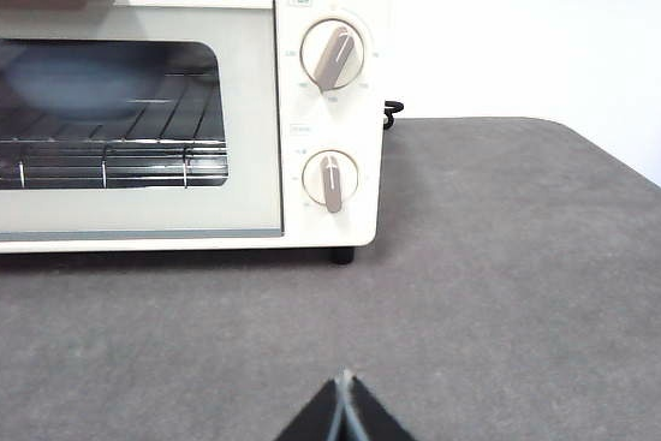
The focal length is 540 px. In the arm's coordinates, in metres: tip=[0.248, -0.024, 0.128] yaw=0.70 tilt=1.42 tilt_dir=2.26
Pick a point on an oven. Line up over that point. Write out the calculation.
Oven: pixel (141, 153)
Spot straight below the gripper: below the image
Offset right in the image ≈ -0.126 m
Offset up in the image ≈ 0.228 m
Image right, in the arm's axes = (cos(yaw), sin(yaw)) = (cos(0.70), sin(0.70)) = (0.765, 0.644)
Image up, in the arm's axes = (-sin(yaw), cos(yaw)) = (-0.644, 0.765)
Move = offset right × image right + offset up × image up = -0.126 × (0.765, 0.644) + 0.228 × (-0.644, 0.765) = (-0.243, 0.093) m
Goal = tip + move = (0.248, -0.024) + (-0.243, 0.093) = (0.005, 0.069) m
Length of the move = √((-0.243)² + 0.093²) = 0.260 m
Lined up to begin with (within 0.02 m)? 0.260 ≥ 0.02, so no
